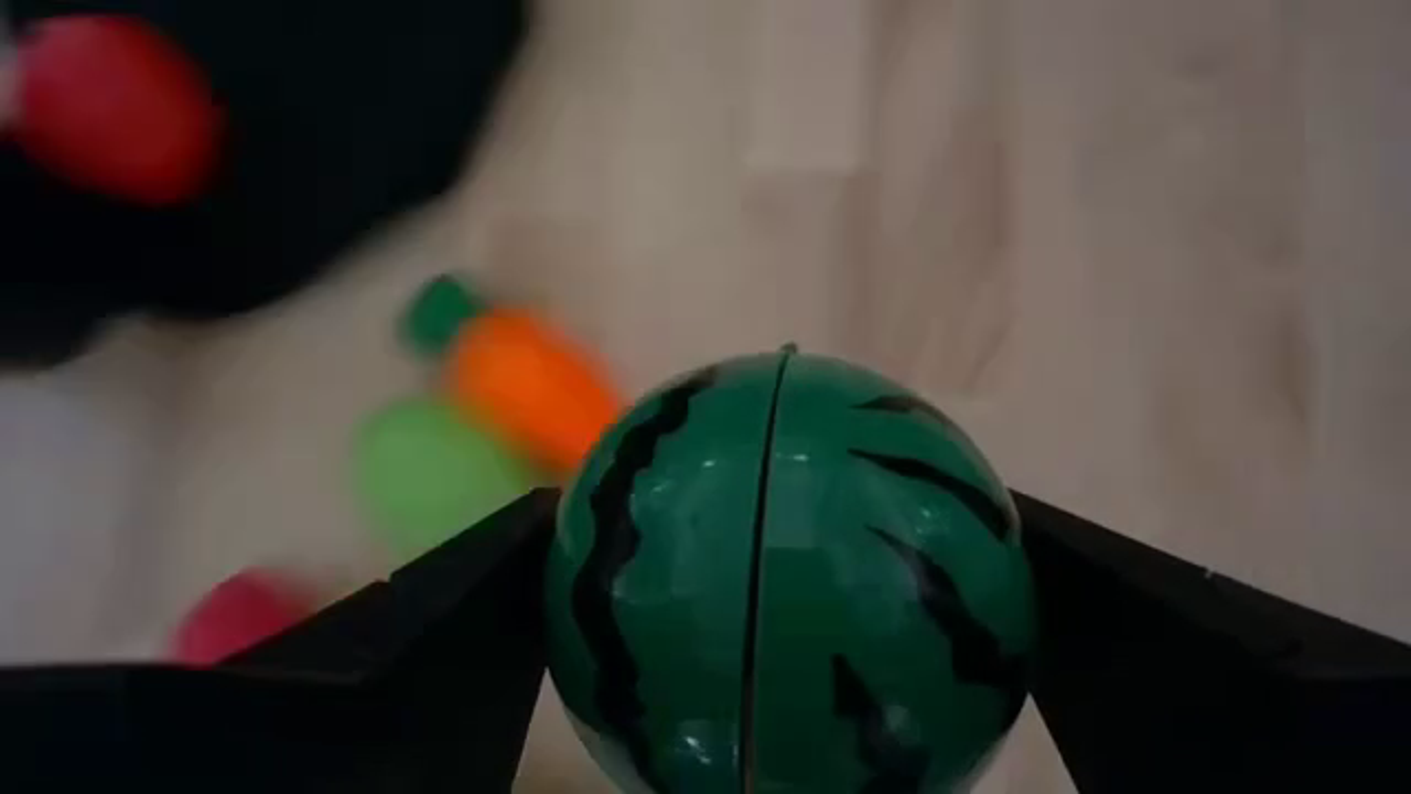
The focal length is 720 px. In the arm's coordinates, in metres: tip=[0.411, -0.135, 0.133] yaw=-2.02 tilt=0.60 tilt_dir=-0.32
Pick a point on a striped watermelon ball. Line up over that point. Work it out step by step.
Striped watermelon ball: pixel (788, 578)
Going straight down, the gripper lands at: (776, 529)
Offset right in the picture ≈ 0.001 m
Offset up in the picture ≈ -0.007 m
Picture right, in the arm's axes = (cos(yaw), sin(yaw)) = (cos(-2.02), sin(-2.02)) = (-0.434, -0.901)
Picture up, in the arm's axes = (-sin(yaw), cos(yaw)) = (0.901, -0.434)
Move = offset right × picture right + offset up × picture up = 0.001 × (-0.434, -0.901) + (-0.007) × (0.901, -0.434) = (-0.007, 0.002) m
Goal = tip + move = (0.411, -0.135) + (-0.007, 0.002) = (0.404, -0.133) m
Distance to move = √((-0.007)² + 0.002²) = 0.007 m
Already lined up (within 0.02 m)? 0.007 < 0.02, so yes
